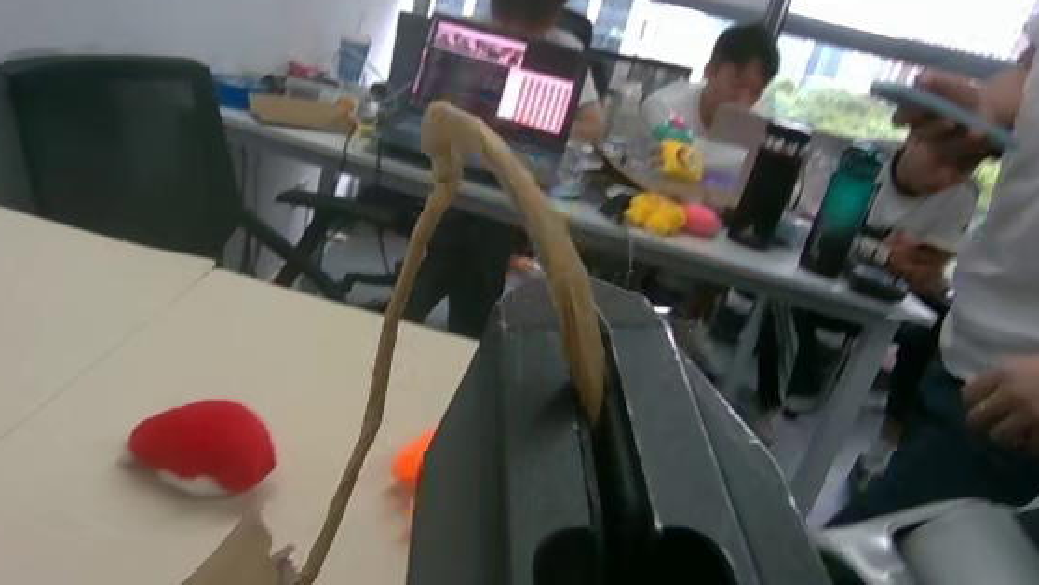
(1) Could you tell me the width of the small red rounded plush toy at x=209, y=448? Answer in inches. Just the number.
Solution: 2.2
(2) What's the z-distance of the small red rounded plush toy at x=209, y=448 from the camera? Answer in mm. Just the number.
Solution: 437
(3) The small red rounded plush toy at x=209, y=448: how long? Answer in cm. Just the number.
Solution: 9.0
